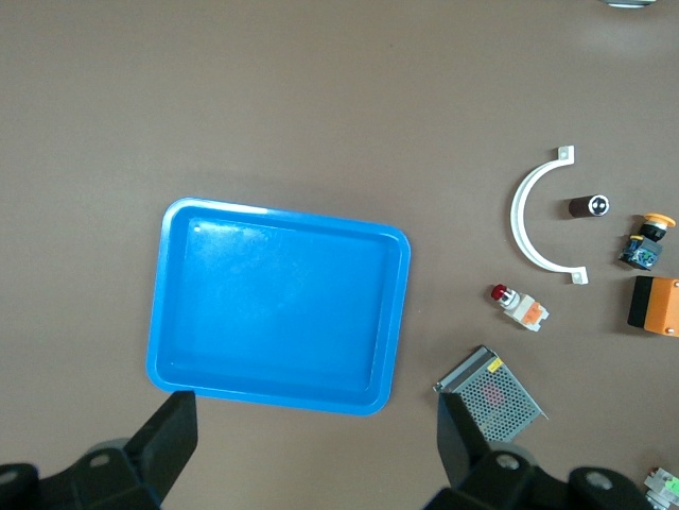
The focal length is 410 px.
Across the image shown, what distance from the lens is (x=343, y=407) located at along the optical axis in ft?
1.844

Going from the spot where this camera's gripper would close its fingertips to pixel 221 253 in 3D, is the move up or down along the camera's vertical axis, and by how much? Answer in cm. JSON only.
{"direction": "up", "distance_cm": 7.1}

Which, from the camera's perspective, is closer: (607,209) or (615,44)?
(607,209)

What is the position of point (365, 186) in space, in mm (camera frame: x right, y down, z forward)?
(32, -102, 577)

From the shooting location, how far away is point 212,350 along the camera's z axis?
0.575m

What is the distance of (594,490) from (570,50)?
665mm

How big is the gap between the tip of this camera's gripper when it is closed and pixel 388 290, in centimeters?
41.6

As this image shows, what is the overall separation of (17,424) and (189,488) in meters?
0.250

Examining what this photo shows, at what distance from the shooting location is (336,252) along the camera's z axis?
1.903ft

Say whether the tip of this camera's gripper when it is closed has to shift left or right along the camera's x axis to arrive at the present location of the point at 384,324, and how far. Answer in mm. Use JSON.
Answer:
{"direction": "right", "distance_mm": 69}

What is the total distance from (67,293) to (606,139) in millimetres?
795

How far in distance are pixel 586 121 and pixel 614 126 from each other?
0.044 metres

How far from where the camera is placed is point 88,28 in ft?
1.796

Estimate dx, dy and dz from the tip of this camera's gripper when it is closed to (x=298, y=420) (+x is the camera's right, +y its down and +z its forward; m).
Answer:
(-0.053, 0.166, 0.420)

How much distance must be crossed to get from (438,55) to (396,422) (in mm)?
525

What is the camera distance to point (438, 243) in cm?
58.7

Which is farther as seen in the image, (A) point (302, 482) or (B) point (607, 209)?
(A) point (302, 482)

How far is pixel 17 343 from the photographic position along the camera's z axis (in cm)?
55.8

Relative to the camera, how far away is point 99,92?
21.71 inches

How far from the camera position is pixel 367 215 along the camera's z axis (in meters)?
0.579

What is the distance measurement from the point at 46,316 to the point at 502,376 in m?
0.629

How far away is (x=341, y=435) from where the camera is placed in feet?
1.933

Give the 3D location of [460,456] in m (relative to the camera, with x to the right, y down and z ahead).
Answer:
(0.035, 0.058, 0.120)

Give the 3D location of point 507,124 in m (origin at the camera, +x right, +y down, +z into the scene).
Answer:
(0.236, -0.193, 0.586)
